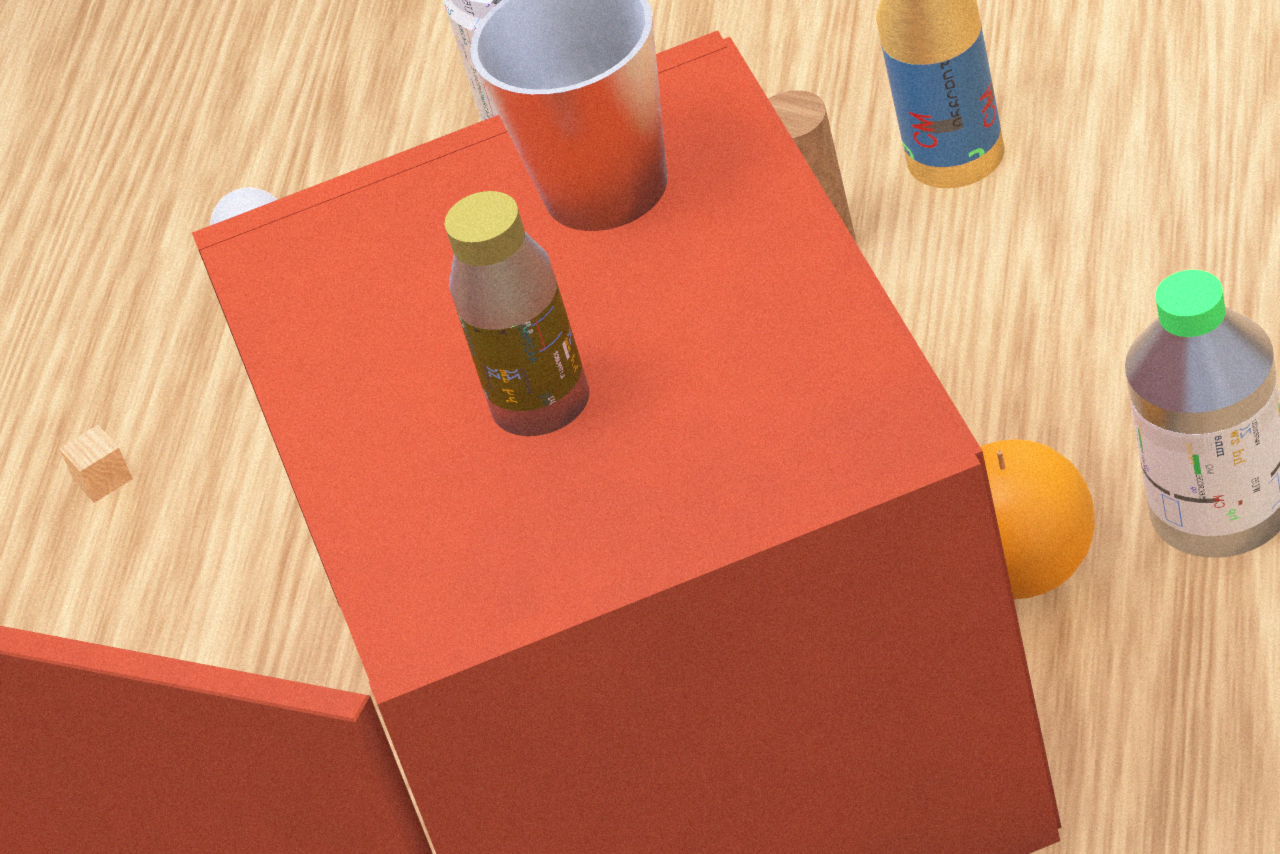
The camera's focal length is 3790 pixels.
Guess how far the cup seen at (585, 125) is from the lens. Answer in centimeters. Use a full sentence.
From where the picture was taken, the cup seen at (585, 125) is about 160 cm away.
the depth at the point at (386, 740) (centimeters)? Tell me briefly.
The depth of the point at (386, 740) is 150 cm.
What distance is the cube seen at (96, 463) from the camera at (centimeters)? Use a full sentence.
From where the picture was taken, the cube seen at (96, 463) is about 194 cm away.
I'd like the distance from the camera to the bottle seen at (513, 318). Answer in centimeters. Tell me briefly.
The depth of the bottle seen at (513, 318) is 152 cm.
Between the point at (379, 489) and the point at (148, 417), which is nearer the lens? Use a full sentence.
Of the two, the point at (148, 417) and the point at (379, 489), the one nearest the camera is the point at (379, 489).
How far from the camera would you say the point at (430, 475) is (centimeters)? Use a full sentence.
The photo places the point at (430, 475) at a depth of 157 cm.
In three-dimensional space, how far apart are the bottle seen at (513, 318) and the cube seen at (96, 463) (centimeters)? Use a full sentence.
The direct distance between the bottle seen at (513, 318) and the cube seen at (96, 463) works out to 48 cm.
